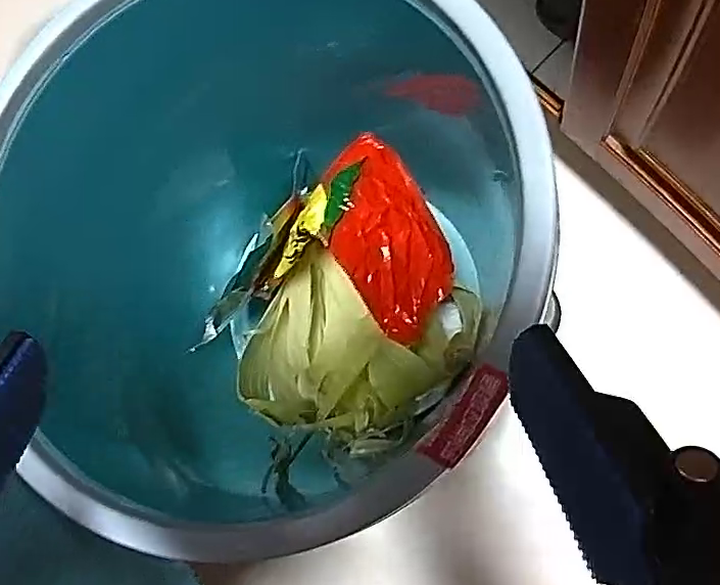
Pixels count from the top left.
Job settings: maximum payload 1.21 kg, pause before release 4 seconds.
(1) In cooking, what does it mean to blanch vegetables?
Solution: Blanching means briefly boiling vegetables and then cooling them quickly in cold water.
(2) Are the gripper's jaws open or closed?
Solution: The gripper's jaws are open.
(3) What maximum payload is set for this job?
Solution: The maximum payload is set to 1.21 kg.
(4) What's the depth to the red wrapper at (394, 241) in m?
Solution: The estimated depth of the red wrapper at (394, 241) from the camera is 0.317 metres.
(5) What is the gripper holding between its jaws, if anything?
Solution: Nothing
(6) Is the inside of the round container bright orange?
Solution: No, the inside of the container is teal.
(7) Who's closer to the camera, the surface at (172, 166) or the surface at (260, 23)?
Solution: Of the surface at (172, 166) and the surface at (260, 23), the camera is closer to the surface at (260, 23).
